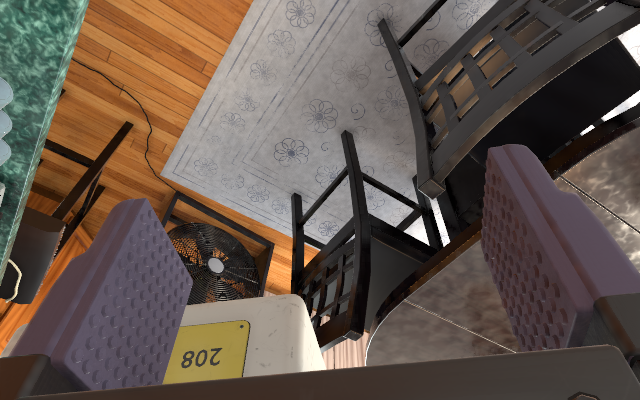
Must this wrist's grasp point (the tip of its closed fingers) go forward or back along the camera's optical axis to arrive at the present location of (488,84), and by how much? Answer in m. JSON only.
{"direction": "forward", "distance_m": 0.708}

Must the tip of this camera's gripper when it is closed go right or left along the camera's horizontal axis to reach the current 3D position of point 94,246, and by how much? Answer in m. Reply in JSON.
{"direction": "left", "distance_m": 0.058}

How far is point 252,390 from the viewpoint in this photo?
0.065m

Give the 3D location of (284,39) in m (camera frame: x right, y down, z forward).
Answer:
(-0.137, -0.618, 1.671)

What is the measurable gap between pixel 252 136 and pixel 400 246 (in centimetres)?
84.6

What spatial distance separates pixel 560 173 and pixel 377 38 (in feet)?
3.153

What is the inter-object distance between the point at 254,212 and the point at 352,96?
79.8 centimetres

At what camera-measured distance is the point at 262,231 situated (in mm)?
2317

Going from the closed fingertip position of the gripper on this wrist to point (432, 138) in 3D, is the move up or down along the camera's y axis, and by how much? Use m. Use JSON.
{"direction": "up", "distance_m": 0.146}

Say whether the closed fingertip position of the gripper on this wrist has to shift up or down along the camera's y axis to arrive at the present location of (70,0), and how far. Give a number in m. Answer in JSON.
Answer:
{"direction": "up", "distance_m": 0.334}

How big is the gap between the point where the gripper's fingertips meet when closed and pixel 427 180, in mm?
703

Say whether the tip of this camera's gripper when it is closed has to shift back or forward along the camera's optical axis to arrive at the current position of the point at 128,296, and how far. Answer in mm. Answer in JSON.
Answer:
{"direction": "back", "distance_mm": 23}

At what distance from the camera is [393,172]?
2.061m

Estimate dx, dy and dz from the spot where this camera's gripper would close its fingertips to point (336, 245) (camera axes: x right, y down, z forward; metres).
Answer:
(0.060, 0.159, 1.449)

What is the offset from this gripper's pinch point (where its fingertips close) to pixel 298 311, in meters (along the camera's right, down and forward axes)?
(-0.020, 0.094, 0.263)

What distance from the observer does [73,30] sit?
0.749 m

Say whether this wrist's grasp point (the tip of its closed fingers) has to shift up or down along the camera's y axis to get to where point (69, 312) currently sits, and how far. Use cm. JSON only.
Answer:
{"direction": "down", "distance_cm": 1.7}

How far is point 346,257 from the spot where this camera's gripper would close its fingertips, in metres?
1.438

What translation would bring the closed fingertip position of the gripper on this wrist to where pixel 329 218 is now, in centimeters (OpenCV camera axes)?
(4.9, 8.9, 211.7)

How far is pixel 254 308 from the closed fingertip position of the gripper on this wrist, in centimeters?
29.2
